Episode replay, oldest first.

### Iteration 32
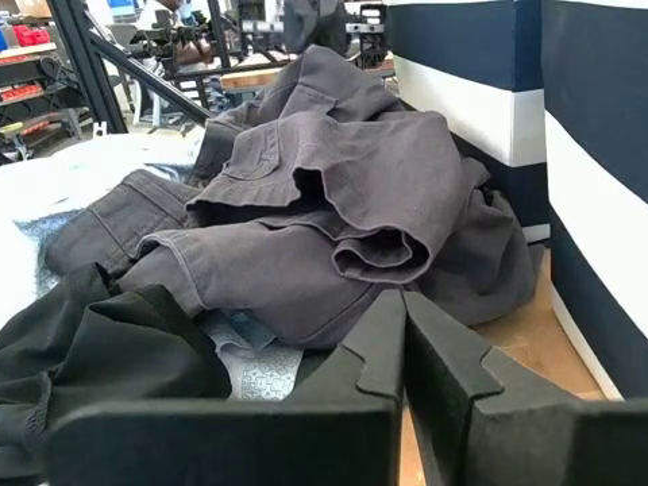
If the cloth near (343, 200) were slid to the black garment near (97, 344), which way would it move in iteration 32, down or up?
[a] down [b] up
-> [a] down

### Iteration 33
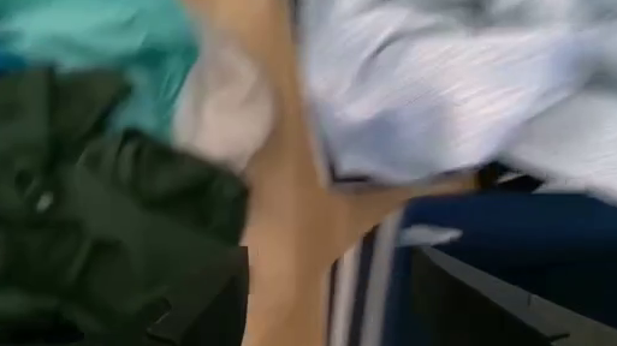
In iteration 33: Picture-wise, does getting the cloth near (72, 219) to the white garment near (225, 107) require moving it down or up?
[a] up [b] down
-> [a] up
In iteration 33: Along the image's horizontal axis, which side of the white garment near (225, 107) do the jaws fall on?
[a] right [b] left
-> [a] right
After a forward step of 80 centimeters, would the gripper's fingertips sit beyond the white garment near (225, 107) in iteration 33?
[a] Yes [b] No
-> [a] Yes
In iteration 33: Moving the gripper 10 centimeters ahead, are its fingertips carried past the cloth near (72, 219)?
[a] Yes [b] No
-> [b] No
